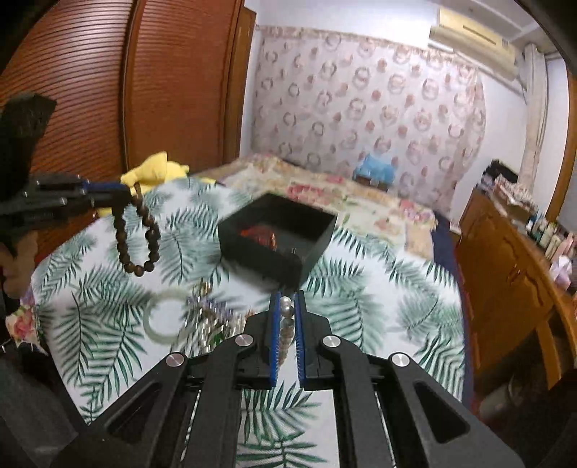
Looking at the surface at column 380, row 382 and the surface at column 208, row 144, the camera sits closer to the surface at column 380, row 382.
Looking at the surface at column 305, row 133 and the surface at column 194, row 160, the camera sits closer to the surface at column 194, row 160.
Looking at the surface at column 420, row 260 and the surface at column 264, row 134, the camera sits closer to the surface at column 420, row 260.
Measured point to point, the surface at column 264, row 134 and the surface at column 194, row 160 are 1.23 m apart.
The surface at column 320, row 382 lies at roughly 0.06 m from the camera.
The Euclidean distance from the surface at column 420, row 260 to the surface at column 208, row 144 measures 1.34 m.
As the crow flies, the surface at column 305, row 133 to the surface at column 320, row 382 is 2.26 m.
